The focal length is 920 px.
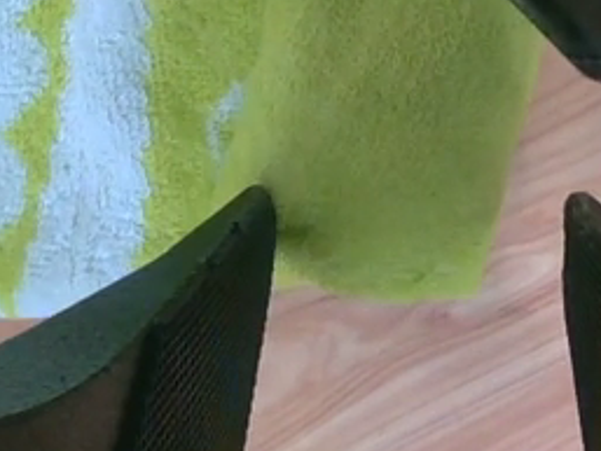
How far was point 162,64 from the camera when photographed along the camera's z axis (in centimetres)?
15.2

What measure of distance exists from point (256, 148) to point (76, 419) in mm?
85

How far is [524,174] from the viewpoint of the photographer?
171 millimetres

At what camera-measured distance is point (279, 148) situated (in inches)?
5.91

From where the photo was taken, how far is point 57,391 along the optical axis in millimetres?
78

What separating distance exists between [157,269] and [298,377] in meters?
0.090

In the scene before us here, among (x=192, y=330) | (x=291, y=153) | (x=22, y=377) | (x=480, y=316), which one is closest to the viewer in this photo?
(x=22, y=377)

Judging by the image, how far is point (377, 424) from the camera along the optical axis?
202 millimetres

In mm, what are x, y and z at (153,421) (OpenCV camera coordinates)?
(-13, 18, 90)

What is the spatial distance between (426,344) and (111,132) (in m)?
0.078

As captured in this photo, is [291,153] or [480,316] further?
[480,316]

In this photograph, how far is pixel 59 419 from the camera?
0.070 metres

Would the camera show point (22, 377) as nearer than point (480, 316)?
Yes

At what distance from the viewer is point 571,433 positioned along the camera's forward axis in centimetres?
19.8

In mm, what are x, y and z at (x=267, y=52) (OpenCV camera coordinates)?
(-5, -28, 146)

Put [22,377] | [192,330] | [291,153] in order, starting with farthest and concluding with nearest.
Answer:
[291,153] → [192,330] → [22,377]

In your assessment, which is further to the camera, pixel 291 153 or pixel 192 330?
pixel 291 153

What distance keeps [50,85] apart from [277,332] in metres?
0.069

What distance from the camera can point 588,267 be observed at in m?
0.126

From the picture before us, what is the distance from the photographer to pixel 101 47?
152mm

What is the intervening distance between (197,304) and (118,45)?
6.3 centimetres

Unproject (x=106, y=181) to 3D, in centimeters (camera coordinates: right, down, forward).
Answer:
(-3.3, -0.8, 16.1)

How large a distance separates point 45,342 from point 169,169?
69 mm
